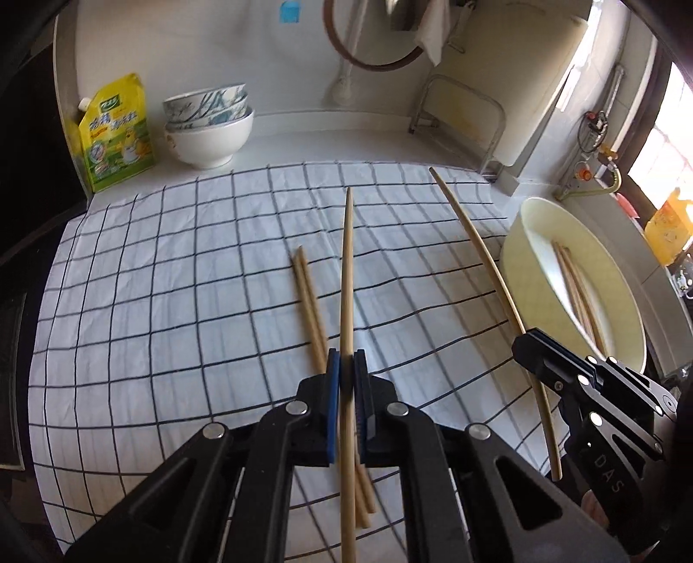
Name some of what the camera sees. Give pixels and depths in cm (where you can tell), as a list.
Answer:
- metal rack [465, 86]: 35.3 cm
- bamboo chopstick [348, 277]
- yellow refill pouch [115, 134]
- checked cloth [173, 282]: 20.9 cm

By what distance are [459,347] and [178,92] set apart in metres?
0.518

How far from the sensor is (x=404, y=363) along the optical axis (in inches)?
8.15

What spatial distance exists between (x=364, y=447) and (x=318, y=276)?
0.186 metres

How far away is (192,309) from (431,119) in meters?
0.636

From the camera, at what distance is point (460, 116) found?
0.405 m

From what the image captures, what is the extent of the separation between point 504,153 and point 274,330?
46.1 centimetres

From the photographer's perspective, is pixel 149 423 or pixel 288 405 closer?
pixel 288 405

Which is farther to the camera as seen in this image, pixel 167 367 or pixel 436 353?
pixel 436 353

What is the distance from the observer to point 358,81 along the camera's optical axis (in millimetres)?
391

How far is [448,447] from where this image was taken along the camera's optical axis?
0.066 meters

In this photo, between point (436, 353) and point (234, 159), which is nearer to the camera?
point (436, 353)

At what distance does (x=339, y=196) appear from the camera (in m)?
0.315

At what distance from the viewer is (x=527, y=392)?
203 mm

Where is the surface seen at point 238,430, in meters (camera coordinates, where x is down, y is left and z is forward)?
(0.045, 0.034, 0.071)

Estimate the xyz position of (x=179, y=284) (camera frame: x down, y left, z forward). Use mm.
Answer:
(-6, 153, 210)

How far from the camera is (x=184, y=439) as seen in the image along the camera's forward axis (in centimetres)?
14.0

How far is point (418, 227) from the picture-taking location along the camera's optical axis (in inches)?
12.27
